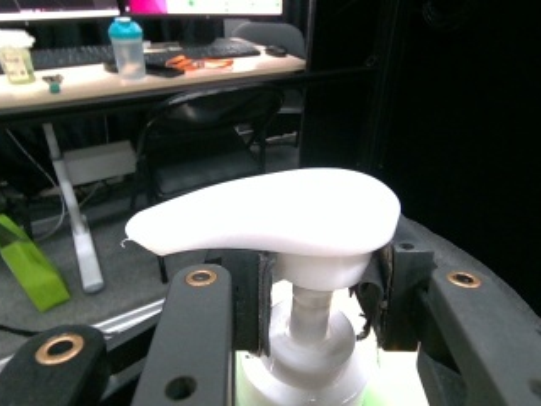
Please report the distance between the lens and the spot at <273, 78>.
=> ~44.9 in.
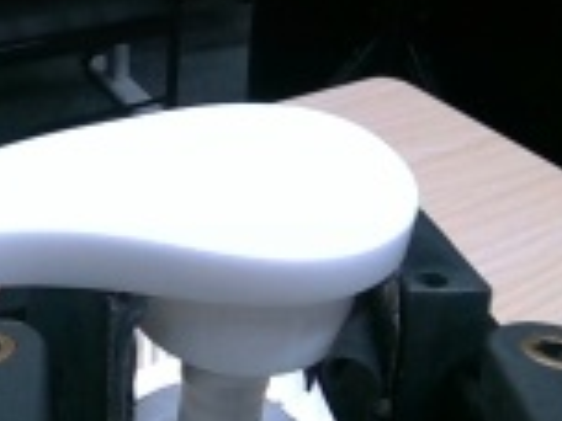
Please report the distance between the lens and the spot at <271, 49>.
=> ~62.0 in.
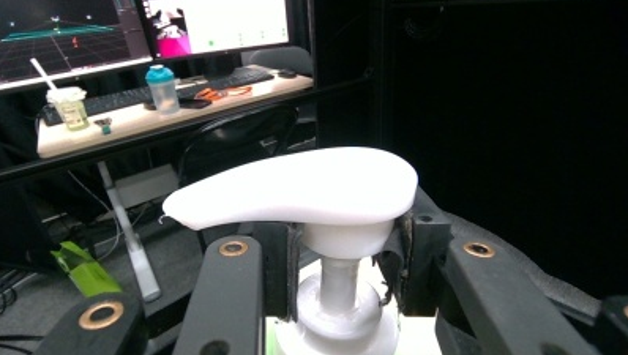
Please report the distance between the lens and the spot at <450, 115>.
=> ~51.6 in.
